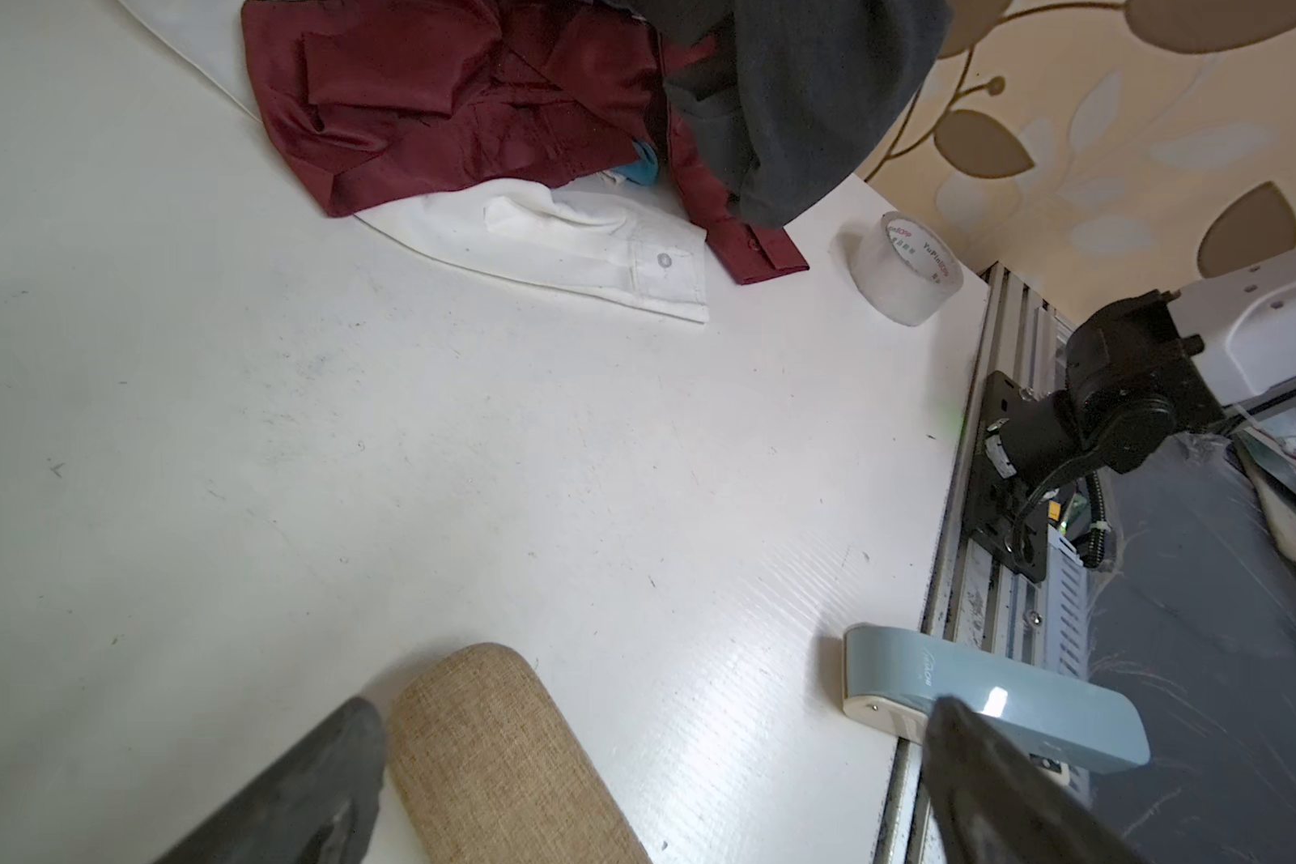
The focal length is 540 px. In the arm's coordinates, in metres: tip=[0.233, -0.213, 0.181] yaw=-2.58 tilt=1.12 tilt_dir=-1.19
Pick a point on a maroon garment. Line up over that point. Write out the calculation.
Maroon garment: pixel (423, 84)
Where the gripper would land: (519, 785)
Offset right in the image ≈ -0.118 m
Offset up in the image ≈ 0.373 m
Image right, in the arm's axes = (cos(yaw), sin(yaw)) = (cos(-2.58), sin(-2.58)) = (-0.846, -0.533)
Image up, in the arm's axes = (-sin(yaw), cos(yaw)) = (0.533, -0.846)
Move = offset right × image right + offset up × image up = -0.118 × (-0.846, -0.533) + 0.373 × (0.533, -0.846) = (0.299, -0.253) m
New position = tip + move = (0.233, -0.213) + (0.299, -0.253) = (0.532, -0.466) m
Length of the move = √(0.299² + (-0.253)²) = 0.392 m
Lined up already (within 0.02 m)? 0.392 ≥ 0.02, so no
